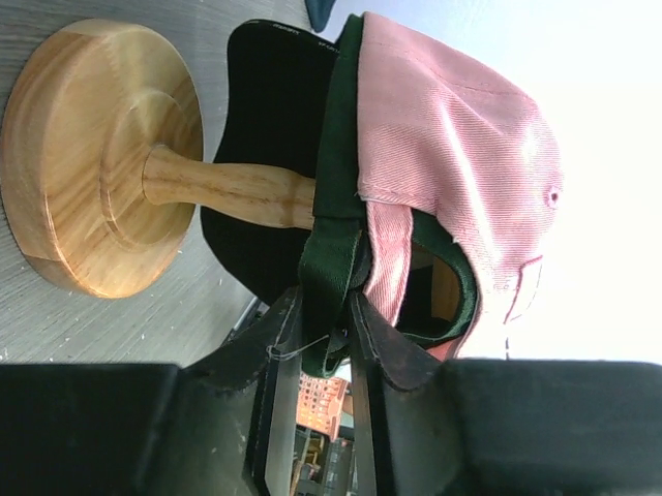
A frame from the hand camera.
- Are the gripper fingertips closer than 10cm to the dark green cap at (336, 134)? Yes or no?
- yes
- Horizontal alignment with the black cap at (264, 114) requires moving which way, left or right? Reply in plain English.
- Left, judging by the image.
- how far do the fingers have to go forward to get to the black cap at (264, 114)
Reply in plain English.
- Approximately 12.9cm.
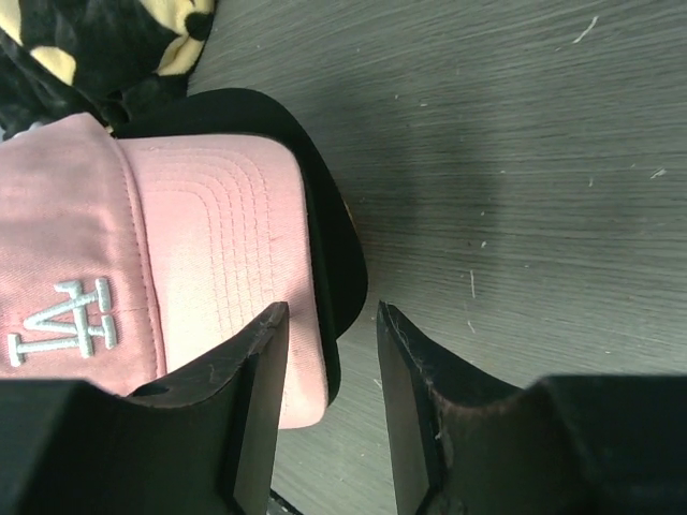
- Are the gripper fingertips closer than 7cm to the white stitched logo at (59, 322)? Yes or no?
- no
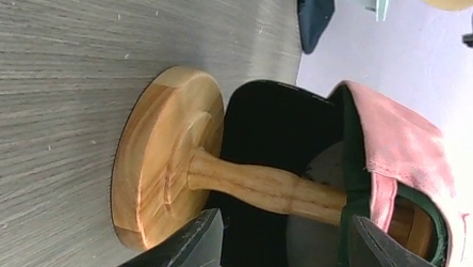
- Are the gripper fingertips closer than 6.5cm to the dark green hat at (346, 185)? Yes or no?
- no
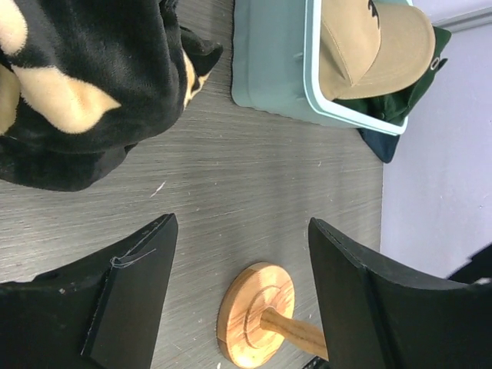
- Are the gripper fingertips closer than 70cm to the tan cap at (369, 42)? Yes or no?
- yes
